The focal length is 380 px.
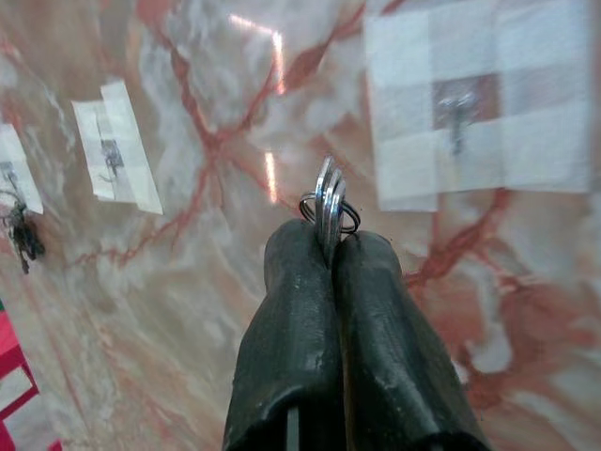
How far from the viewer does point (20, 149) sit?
0.43 metres

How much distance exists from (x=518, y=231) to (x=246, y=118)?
180 millimetres

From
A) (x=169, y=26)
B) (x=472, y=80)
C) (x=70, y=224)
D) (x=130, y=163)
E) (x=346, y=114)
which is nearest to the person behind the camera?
(x=472, y=80)

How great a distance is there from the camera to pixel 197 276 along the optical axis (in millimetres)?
341

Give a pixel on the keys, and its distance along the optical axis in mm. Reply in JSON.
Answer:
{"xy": [330, 199], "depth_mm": 90}

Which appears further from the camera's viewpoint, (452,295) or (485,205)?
(452,295)

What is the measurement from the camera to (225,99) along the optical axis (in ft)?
0.86

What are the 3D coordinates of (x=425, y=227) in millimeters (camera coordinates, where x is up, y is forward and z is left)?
(-3, 221, -72)

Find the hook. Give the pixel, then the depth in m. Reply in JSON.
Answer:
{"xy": [457, 107], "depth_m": 0.192}

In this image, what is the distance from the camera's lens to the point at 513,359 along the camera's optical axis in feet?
0.73

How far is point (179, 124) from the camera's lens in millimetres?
291

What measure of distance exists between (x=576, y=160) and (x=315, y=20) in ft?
0.50

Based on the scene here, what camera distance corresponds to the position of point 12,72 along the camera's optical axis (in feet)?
1.26

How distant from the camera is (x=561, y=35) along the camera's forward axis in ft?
0.54

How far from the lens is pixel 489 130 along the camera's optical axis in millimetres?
188

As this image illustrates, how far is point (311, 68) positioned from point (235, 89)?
6.0cm

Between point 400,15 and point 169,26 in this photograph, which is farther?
point 169,26

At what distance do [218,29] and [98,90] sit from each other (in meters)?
0.15

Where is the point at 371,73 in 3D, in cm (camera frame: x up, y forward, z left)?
(8.2, 20.8, -3.8)
